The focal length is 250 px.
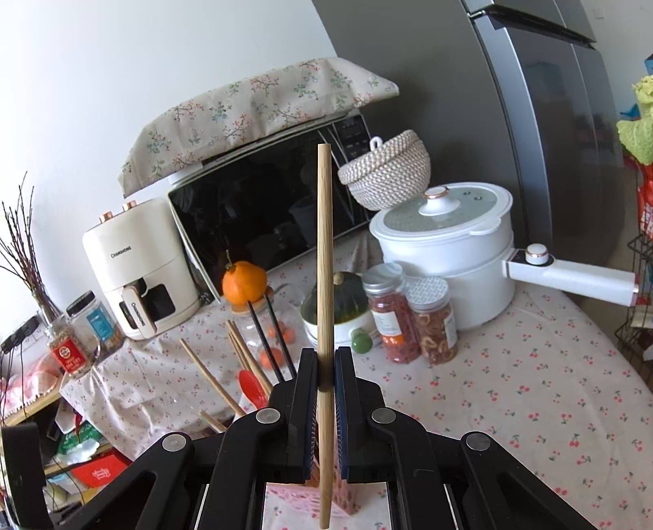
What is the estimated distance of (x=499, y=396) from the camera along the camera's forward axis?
1.054ft

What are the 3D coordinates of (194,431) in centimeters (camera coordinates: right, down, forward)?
(-33.5, 39.4, 63.0)

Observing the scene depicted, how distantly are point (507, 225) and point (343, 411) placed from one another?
412 mm

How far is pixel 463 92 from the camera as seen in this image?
52.9 cm

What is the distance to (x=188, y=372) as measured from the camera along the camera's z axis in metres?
0.638

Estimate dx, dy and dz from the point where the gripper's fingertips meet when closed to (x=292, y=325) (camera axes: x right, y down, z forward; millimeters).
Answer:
(-72, 65, 460)

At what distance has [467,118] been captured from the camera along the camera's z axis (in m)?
0.562

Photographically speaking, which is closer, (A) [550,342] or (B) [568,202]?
(A) [550,342]

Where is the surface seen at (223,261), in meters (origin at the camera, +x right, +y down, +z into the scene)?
(-0.213, -0.025, 0.592)

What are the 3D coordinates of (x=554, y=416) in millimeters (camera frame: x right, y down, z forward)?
(269, 169, 255)

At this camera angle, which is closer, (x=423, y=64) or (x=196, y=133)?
(x=196, y=133)

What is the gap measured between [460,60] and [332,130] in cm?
33.0

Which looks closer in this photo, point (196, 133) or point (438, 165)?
point (196, 133)

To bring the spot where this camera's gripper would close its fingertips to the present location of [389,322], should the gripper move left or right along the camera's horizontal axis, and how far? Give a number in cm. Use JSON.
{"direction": "right", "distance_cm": 8.4}

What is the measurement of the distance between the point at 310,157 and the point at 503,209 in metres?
0.402

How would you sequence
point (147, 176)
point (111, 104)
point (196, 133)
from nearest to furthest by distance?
point (147, 176), point (196, 133), point (111, 104)

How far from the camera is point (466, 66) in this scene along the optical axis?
476 mm

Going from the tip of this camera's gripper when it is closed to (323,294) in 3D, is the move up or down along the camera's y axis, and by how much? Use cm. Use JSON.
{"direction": "up", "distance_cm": 2.8}

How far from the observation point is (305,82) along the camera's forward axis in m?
0.531

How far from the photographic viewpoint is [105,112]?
627 mm

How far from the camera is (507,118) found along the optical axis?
1.552 ft

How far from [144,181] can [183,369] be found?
43.3 cm

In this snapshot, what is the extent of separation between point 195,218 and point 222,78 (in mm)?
537

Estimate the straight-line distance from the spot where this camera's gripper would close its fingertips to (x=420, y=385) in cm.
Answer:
31.9

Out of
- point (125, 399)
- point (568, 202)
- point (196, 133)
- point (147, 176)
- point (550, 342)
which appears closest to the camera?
point (550, 342)

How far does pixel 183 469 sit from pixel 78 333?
761mm

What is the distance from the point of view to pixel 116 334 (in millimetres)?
607
